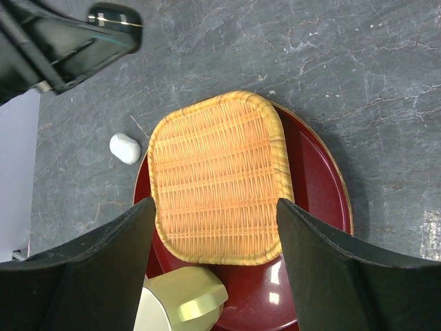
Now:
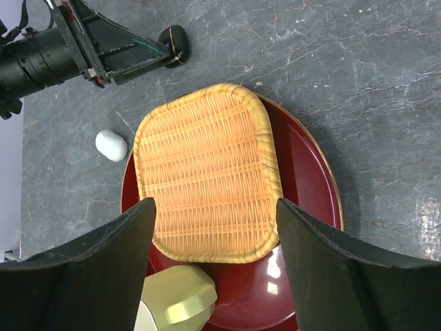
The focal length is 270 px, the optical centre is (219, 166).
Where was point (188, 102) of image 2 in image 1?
[203, 108]
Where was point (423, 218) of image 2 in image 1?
[431, 224]
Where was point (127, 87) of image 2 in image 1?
[142, 93]
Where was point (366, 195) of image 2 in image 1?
[375, 201]
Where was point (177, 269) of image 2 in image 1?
[187, 270]
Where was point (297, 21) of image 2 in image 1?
[310, 33]
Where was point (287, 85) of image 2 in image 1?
[300, 94]
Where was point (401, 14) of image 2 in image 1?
[411, 29]
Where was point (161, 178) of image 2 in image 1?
[174, 181]
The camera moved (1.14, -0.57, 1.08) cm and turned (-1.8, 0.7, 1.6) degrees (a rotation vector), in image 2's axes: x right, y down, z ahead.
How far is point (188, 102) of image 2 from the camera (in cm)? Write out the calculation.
In image 1: (203, 108)
Lens distortion: small
Corrected for the turn = (203, 108) rotated by (1.8, -0.7, -1.6) degrees = (198, 100)
Shift in x = 198 - 188 = 10 px
Pixels from centre = 198 - 219 = -21 px
Depth = (focal length × move right - pixels from centre × move ahead) / shift = (270 × 1.14 - (-21) × 1.08) / 10 = (307.8 - (-22.68)) / 10 = 330.48 / 10 = 33.0 cm
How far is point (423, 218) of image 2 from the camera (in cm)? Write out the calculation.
In image 1: (431, 224)
Lens distortion: small
Corrected for the turn = (431, 224) rotated by (1.8, -0.7, -1.6) degrees = (426, 209)
Shift in y = 209 - 218 = -9 px, too small to triangulate
Depth ≈ 22.8 cm
